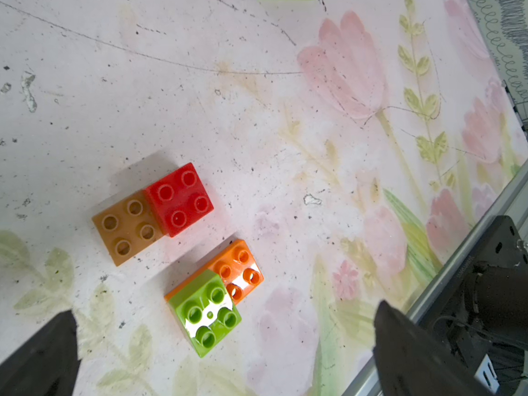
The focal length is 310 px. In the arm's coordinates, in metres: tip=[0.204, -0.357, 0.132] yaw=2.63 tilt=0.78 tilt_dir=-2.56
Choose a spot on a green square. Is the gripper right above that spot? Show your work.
Green square: at (204, 307)
Spot straight below the gripper: (151, 274)
Offset right in the picture: about 0.026 m
Offset up in the picture: about -0.015 m
Picture right, in the arm's axes = (cos(yaw), sin(yaw)) = (cos(2.63), sin(2.63)) = (-0.872, 0.490)
Picture up, in the arm's axes = (-sin(yaw), cos(yaw)) = (-0.490, -0.872)
Move = offset right * picture right + offset up * picture up = 0.026 * (-0.872, 0.490) + (-0.015) * (-0.490, -0.872) = (-0.015, 0.026) m
Target = tip + move = (0.204, -0.357) + (-0.015, 0.026) = (0.189, -0.331) m
Length of the move = sqrt((-0.015)^2 + 0.026^2) = 0.030 m
Lined up (within 0.02 m)? 0.030 >= 0.02, so no
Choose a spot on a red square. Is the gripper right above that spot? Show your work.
Red square: at (180, 201)
Spot straight below the gripper: (151, 274)
Offset right in the picture: about 0.010 m
Offset up in the picture: about 0.042 m
Picture right, in the arm's axes = (cos(yaw), sin(yaw)) = (cos(2.63), sin(2.63)) = (-0.872, 0.490)
Picture up, in the arm's axes = (-sin(yaw), cos(yaw)) = (-0.490, -0.872)
Move = offset right * picture right + offset up * picture up = 0.010 * (-0.872, 0.490) + 0.042 * (-0.490, -0.872) = (-0.029, -0.032) m
Target = tip + move = (0.204, -0.357) + (-0.029, -0.032) = (0.175, -0.389) m
Length of the move = sqrt((-0.029)^2 + (-0.032)^2) = 0.043 m
Lined up (within 0.02 m)? 0.043 >= 0.02, so no
